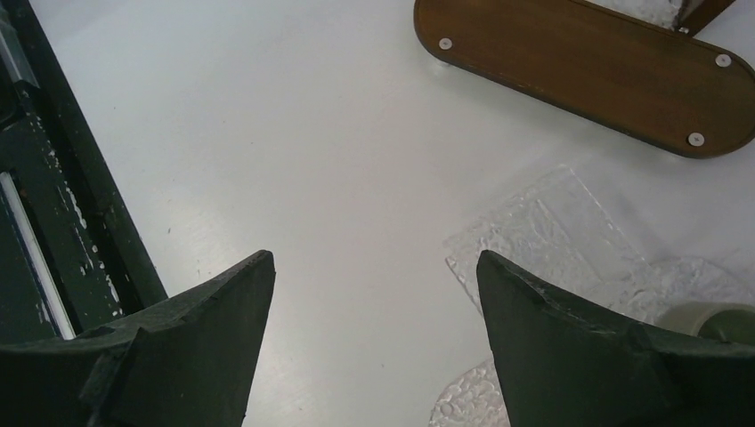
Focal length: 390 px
forward gap from the gripper tips along the approach axis to the brown wooden tray @ <630, 75> (cm): 21.4
the brown wooden tray @ <630, 75> side relative to gripper (left/right): right
